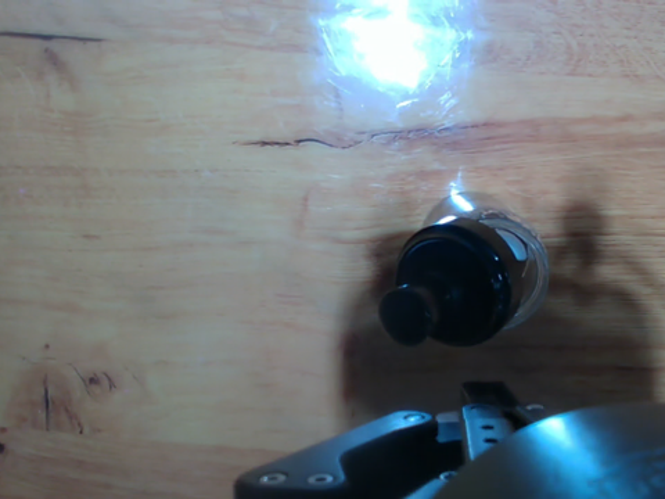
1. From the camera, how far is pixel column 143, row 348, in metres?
0.452 metres or so.
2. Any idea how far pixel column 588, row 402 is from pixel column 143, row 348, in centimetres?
Best guess: 31.5 centimetres.
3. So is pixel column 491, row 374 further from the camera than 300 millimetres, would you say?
Yes.
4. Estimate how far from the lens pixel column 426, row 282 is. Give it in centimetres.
Looks like 29.5 centimetres.
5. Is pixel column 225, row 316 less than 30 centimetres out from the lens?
No.
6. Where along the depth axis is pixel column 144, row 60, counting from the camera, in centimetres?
Depth: 41.3 centimetres.
